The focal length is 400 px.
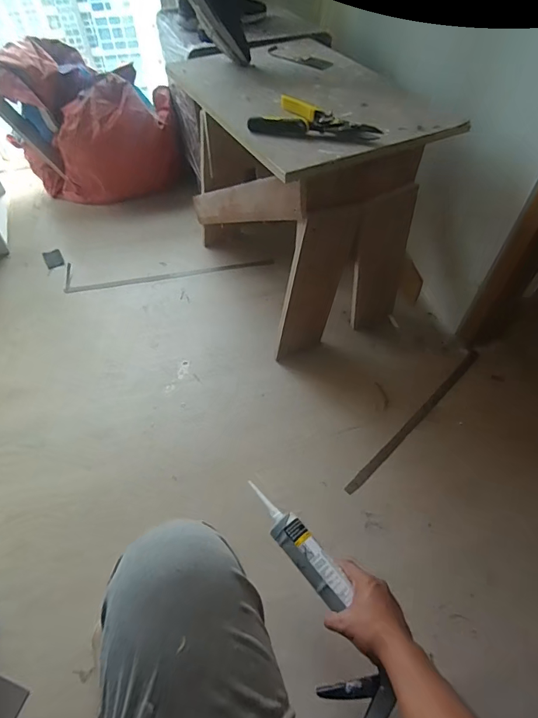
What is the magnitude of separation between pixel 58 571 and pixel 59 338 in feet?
2.051

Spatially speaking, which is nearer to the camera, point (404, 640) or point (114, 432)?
point (404, 640)

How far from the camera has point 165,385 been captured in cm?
104.9

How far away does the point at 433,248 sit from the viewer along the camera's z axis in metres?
1.095

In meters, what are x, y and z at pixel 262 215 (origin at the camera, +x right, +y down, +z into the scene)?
(-0.014, -0.335, 0.931)

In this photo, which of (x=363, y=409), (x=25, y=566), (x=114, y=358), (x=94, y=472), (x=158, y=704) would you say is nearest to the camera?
(x=158, y=704)

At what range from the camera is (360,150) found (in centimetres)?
70.4

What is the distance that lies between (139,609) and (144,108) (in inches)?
60.44

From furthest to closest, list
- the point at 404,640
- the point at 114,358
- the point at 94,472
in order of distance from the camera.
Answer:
the point at 114,358
the point at 94,472
the point at 404,640

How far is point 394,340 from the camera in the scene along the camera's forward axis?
1.109m

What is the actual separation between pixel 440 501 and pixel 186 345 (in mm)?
747

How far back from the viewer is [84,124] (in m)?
1.344

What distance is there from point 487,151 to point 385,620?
98.5 cm

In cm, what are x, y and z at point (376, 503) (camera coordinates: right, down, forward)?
(22.9, 30.7, 84.8)

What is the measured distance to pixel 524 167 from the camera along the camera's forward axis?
895mm

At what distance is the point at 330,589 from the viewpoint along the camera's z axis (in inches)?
23.72

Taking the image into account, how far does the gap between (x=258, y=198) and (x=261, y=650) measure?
2.773ft

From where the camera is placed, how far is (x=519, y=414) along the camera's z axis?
920mm

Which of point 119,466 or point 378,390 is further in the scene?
point 378,390

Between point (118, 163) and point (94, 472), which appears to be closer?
point (94, 472)

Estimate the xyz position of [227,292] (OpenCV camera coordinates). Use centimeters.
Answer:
(-13.0, -20.9, 124.8)

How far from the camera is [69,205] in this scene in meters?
1.577

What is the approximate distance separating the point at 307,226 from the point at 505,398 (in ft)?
2.071
